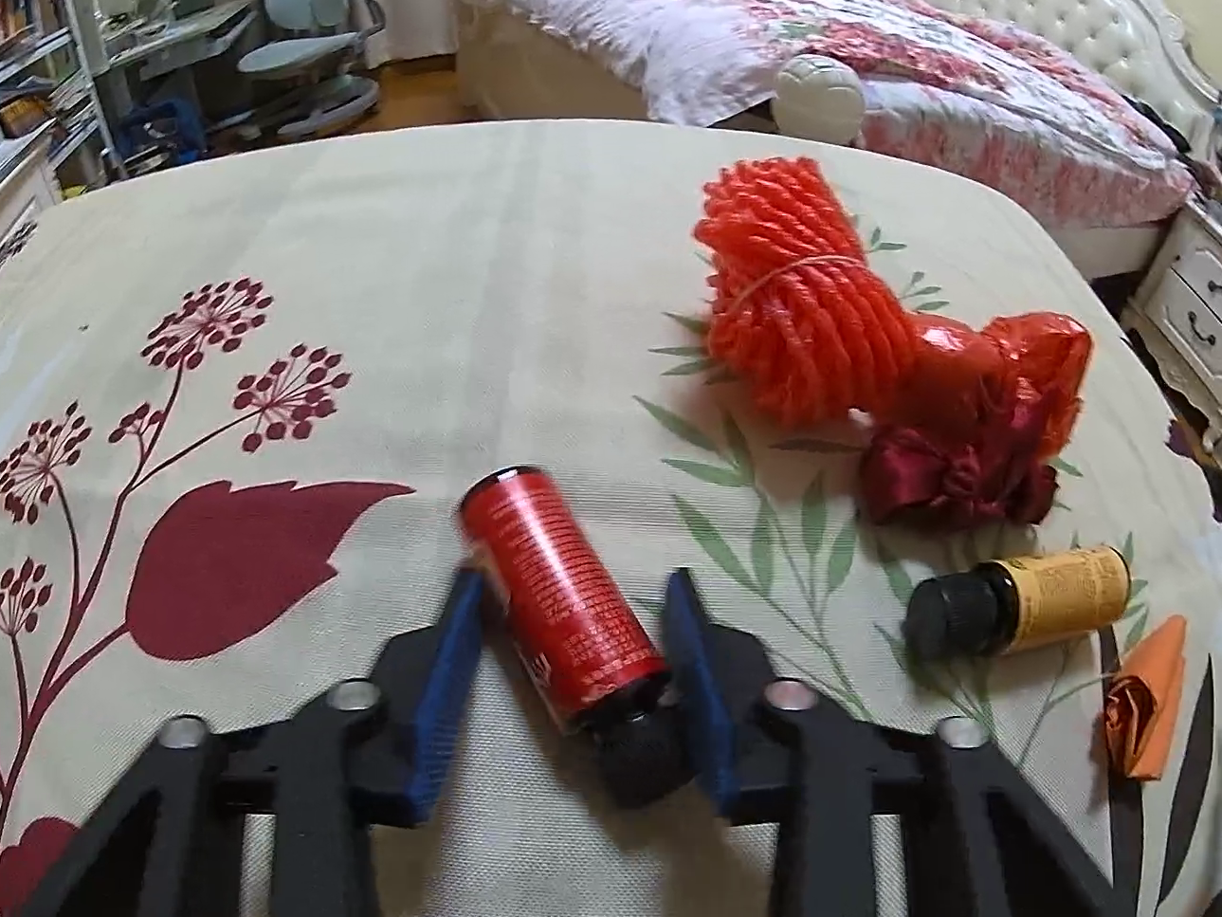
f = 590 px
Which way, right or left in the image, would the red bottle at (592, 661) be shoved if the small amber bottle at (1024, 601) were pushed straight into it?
left
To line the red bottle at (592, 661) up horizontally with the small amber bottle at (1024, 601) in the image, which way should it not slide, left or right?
left
